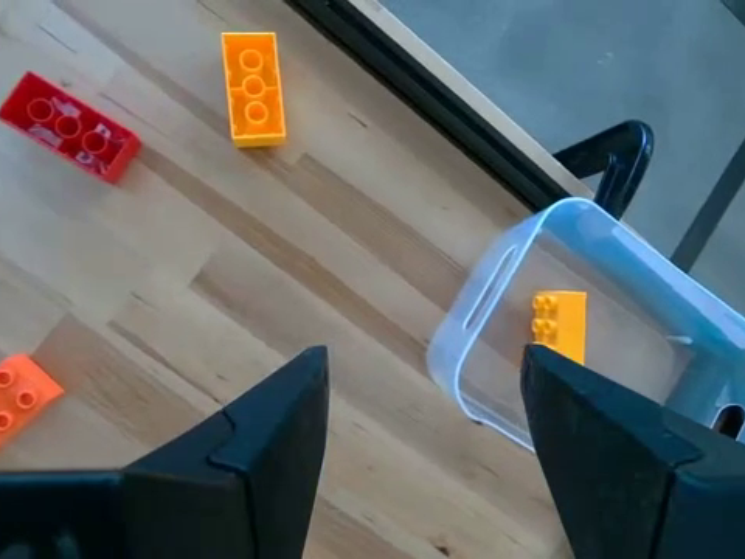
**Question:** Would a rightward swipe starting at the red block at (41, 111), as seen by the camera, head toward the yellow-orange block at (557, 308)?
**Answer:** yes

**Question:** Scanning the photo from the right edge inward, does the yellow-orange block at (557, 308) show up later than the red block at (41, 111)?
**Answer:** no

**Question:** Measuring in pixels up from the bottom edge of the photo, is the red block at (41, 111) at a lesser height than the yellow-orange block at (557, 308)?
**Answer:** no

